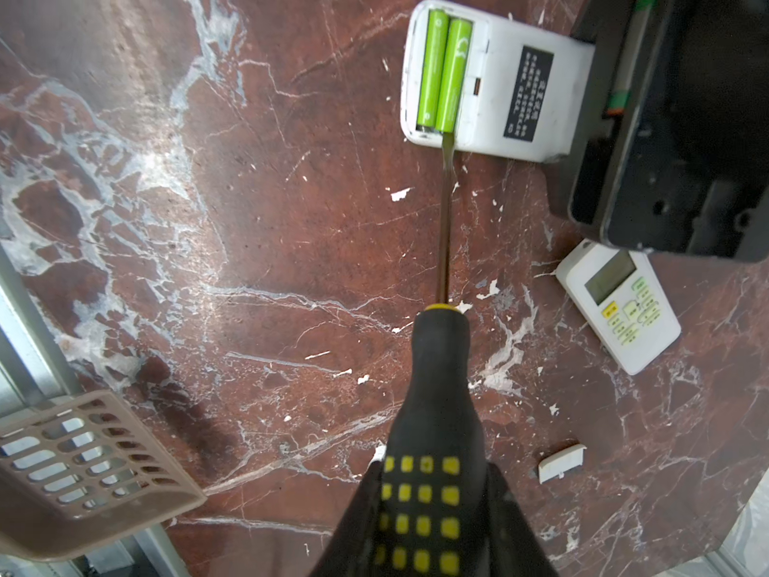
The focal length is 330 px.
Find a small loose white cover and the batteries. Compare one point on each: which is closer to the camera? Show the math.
Small loose white cover: at (561, 462), depth ≈ 31.7 cm
Batteries: at (435, 69), depth ≈ 14.4 cm
Comparison: 14.4 < 31.7
Answer: batteries
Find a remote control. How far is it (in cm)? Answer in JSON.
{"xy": [491, 60], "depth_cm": 14.6}
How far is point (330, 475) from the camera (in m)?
0.249
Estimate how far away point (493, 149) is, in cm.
16.5
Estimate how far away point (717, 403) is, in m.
0.361
